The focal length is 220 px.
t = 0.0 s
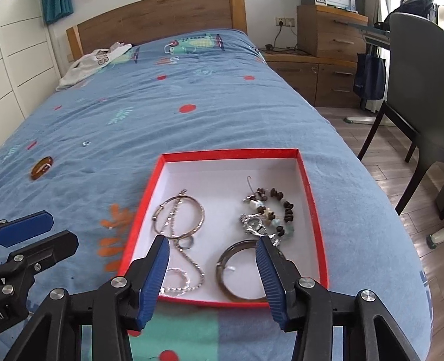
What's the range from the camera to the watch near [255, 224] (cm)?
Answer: 24.5 centimeters.
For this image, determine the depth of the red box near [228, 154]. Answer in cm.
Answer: 30.9 centimeters.
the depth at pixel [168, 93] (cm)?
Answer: 62.7 centimeters.
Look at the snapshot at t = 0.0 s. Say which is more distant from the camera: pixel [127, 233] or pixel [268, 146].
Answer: Pixel [268, 146].
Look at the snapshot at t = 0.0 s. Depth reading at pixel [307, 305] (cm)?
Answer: 6.4 centimeters.
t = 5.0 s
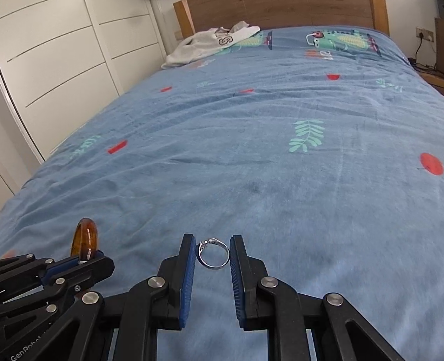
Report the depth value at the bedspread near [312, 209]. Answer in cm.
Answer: 19.6 centimeters.
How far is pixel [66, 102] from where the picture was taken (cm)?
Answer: 94.2 centimeters.
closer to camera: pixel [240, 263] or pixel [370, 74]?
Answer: Pixel [240, 263].
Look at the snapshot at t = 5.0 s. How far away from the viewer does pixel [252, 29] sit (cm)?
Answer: 102.7 centimeters.
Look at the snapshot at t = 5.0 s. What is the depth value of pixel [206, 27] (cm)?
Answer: 136.3 centimeters.
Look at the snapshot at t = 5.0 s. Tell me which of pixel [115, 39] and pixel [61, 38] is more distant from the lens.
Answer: Pixel [115, 39].
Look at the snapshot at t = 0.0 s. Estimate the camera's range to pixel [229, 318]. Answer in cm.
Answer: 17.6 centimeters.
